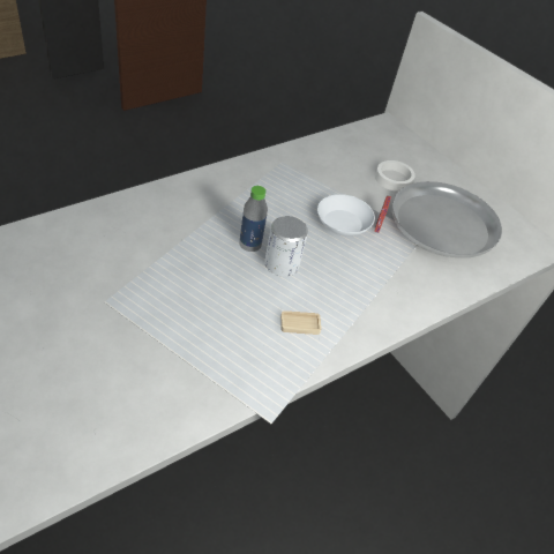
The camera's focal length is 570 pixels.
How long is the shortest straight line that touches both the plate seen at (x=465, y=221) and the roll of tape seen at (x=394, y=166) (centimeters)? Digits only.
2
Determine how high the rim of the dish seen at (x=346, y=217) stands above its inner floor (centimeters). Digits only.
3
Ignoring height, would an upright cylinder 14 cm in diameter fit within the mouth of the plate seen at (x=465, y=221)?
yes
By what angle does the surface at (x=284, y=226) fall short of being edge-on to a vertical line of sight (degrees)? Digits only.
90
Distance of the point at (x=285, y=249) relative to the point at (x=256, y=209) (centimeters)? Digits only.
10
